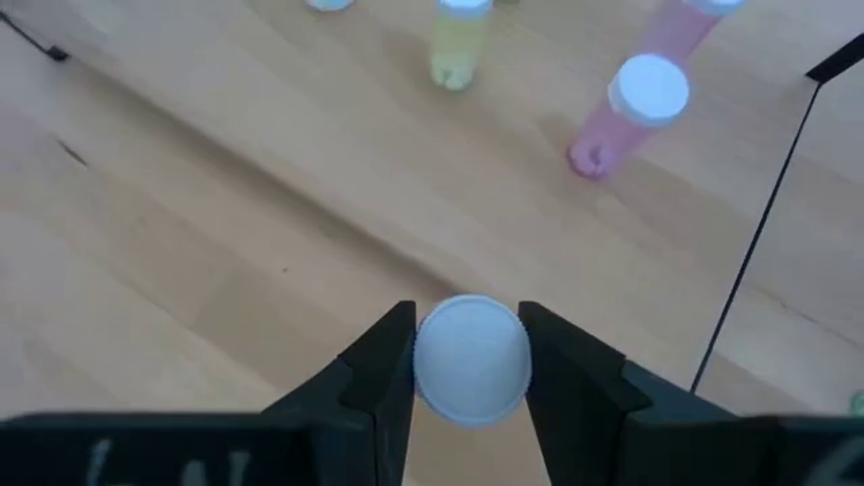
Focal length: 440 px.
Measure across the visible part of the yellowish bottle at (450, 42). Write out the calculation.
Actual size ≈ 2.4 cm
Edge pixels: (432, 40), (482, 46)
Apparent size = √((482 - 432)² + (46 - 40)²) = 50 px
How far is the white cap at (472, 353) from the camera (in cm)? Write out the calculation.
Actual size ≈ 2.7 cm
Edge pixels: (472, 294), (472, 425)
Apparent size = 425 - 294 = 131 px
Distance from the camera = focal length · actual size / apparent size = 440 · 2.7 / 131 = 9.1 cm
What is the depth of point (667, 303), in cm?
19.9
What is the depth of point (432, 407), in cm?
9.2
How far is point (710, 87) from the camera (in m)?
0.23
